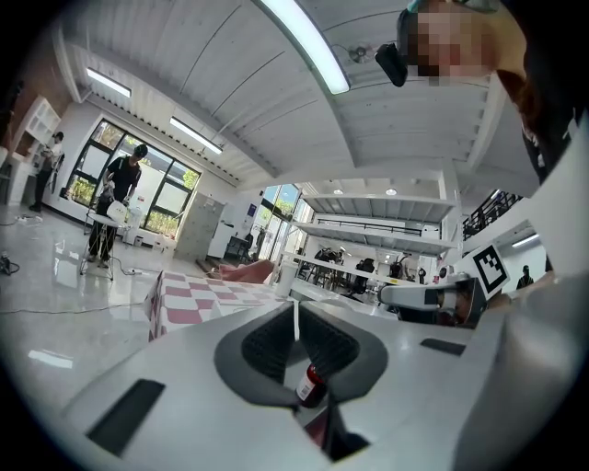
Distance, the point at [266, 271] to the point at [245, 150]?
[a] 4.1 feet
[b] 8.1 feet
[b] 8.1 feet

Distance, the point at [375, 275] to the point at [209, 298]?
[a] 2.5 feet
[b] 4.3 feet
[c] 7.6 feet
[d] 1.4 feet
[b] 4.3 feet

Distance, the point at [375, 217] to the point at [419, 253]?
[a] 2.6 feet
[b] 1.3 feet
[a] 2.6 feet

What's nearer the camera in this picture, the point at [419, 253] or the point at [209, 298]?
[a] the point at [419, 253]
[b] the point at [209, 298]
[b] the point at [209, 298]

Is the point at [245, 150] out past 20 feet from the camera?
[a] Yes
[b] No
[b] No

